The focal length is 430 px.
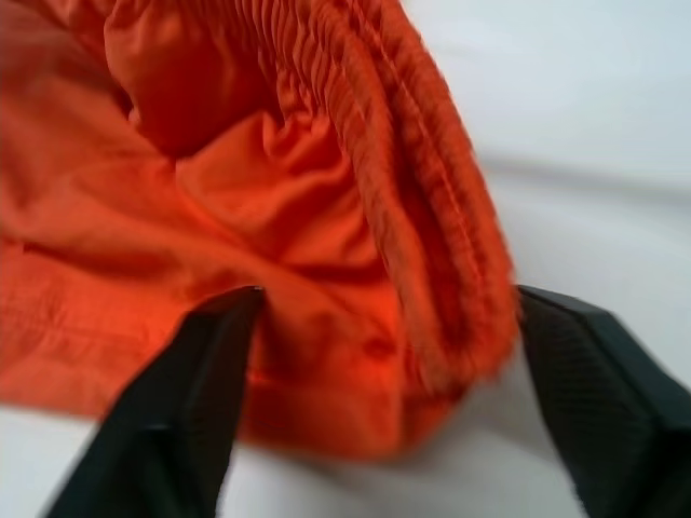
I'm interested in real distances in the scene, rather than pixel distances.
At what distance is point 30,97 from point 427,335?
0.162m

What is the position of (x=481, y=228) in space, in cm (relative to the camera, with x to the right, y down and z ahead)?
(2.4, -0.5, 7.2)

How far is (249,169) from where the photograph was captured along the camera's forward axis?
120 mm

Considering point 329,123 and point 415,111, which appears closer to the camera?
point 415,111

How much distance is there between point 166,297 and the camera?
4.38 inches

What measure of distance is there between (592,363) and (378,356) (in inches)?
1.58

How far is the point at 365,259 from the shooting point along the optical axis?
0.320 feet

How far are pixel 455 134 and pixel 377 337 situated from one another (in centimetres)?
4.4

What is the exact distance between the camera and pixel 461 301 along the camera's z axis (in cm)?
7.2

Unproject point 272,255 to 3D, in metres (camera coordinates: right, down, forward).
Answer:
(-0.017, -0.001, 0.110)

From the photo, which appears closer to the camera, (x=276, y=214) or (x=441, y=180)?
(x=441, y=180)

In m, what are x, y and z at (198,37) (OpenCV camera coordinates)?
(-0.041, -0.064, 0.123)

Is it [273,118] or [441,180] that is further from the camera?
[273,118]

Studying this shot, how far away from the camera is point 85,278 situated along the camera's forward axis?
11.7 centimetres

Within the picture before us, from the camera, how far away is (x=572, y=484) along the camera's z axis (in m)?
0.074

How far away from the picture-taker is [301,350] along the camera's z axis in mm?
96

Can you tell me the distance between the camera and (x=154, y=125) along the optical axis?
135 millimetres

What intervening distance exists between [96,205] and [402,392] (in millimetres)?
101

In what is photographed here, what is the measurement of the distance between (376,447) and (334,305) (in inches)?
1.20

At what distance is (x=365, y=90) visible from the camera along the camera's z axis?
85mm

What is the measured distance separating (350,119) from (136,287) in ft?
0.236
